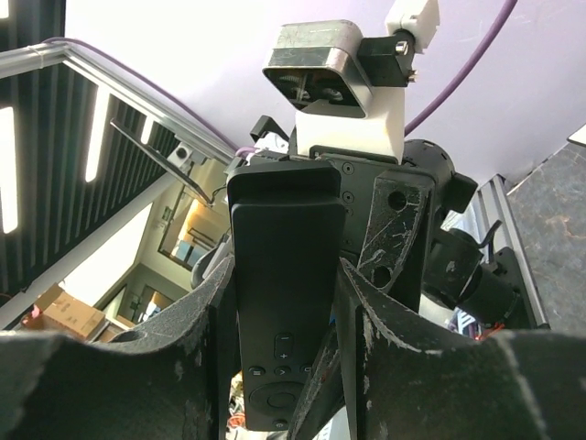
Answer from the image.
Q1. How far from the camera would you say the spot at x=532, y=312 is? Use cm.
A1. approximately 42.2 centimetres

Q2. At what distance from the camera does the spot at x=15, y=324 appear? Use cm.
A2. approximately 344.4 centimetres

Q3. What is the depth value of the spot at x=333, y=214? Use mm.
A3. approximately 119 millimetres

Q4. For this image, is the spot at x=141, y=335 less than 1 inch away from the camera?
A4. no

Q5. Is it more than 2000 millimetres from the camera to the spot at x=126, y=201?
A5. yes

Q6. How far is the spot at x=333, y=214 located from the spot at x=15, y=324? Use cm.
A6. approximately 440.3 centimetres

